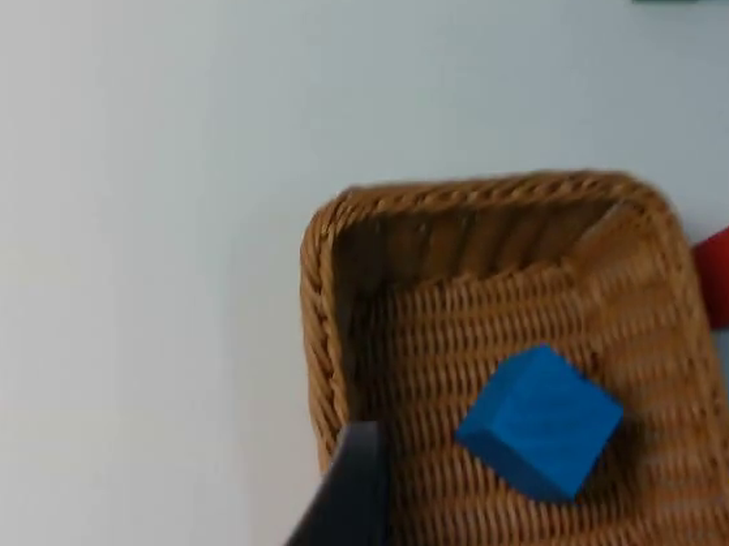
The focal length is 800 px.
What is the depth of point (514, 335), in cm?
43.7
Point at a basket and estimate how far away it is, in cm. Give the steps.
Position in the image: (327, 313)
Edges: (305, 358), (717, 358)
Size in the image = 717 − 305 = 412 px
True size ≈ 20.3 cm
Distance = focal length × true size ÷ size in the image = 800 × 20.3 ÷ 412 = 39.4 cm
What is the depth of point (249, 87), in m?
0.462
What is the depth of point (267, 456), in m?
0.400
